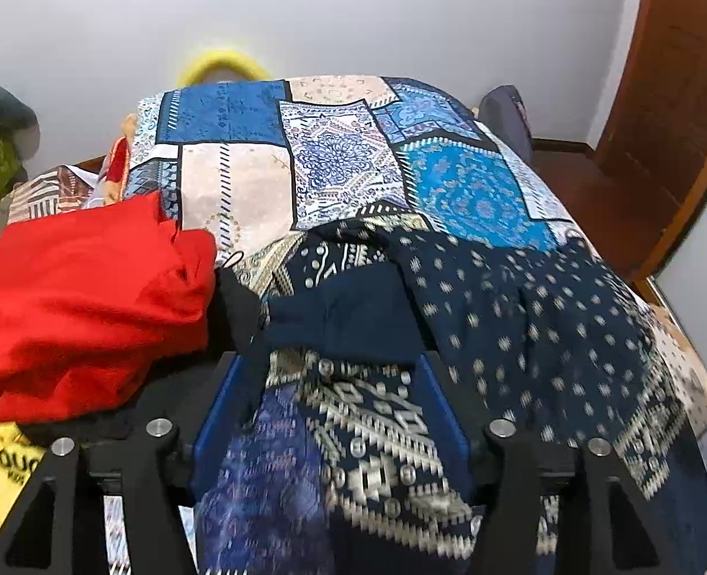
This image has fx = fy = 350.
[request] Estimate depth: the blue patchwork bedspread at column 342, row 160. Roughly is fine.
[reply] ~528 mm
[request] Estimate depth: the dark navy patterned cloth garment at column 502, row 314. Roughly is fine.
[reply] ~284 mm
[request] Estimate depth: the spot at column 161, row 363. Roughly is fine.
[reply] ~259 mm
[request] Estimate depth: the spot at column 612, row 237. Roughly is fine.
[reply] ~1307 mm
[request] Estimate depth: the spot at column 73, row 380. Roughly is fine.
[reply] ~186 mm
